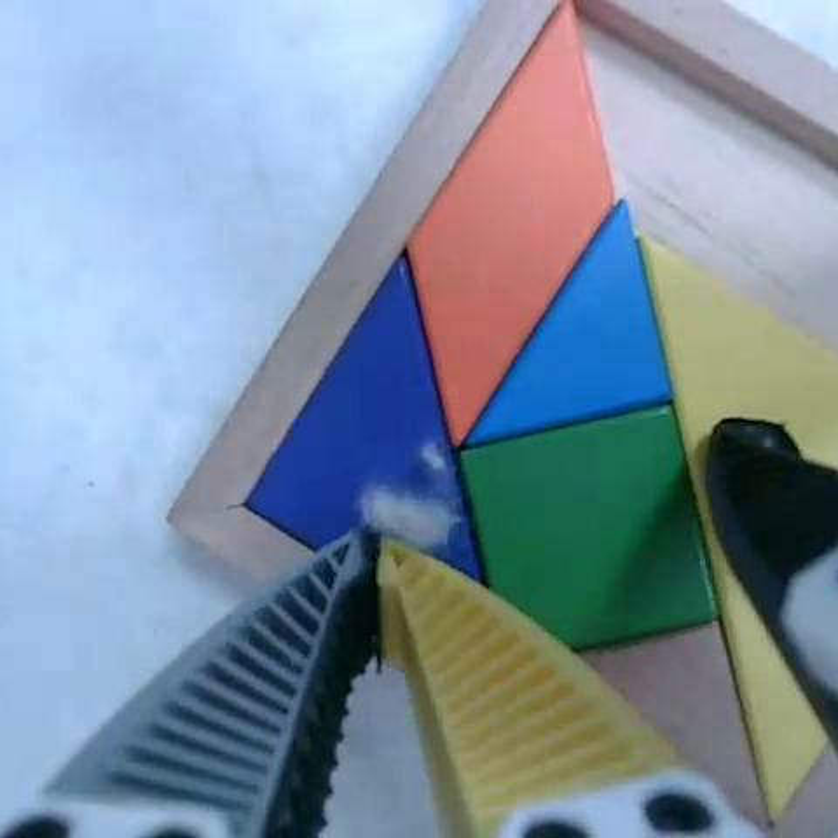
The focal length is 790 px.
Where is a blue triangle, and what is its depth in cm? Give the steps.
Pixel: (355, 428)
Edge pixels: (271, 458), (441, 418)
Apparent size = √((441 - 271)² + (458 - 418)²) = 175 px
Actual size ≈ 3.1 cm
Distance from the camera = focal length × actual size / apparent size = 790 × 3.1 / 175 = 14.0 cm
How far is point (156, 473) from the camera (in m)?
0.141
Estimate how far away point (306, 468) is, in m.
0.138
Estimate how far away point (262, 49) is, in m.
0.144
